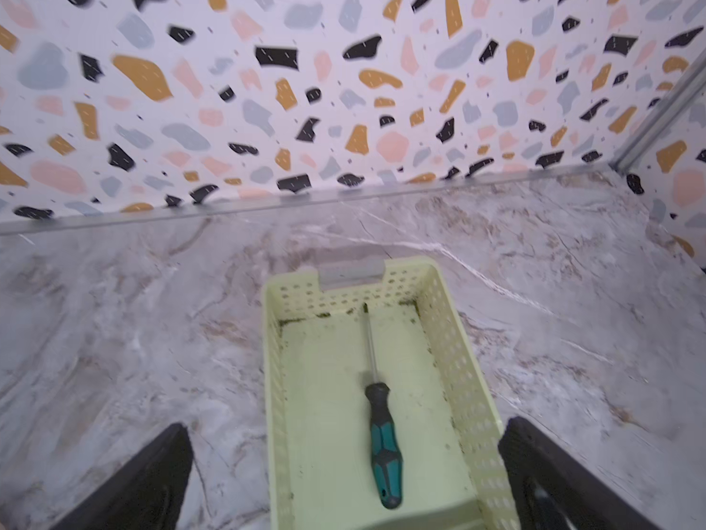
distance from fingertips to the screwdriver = 27.1 centimetres
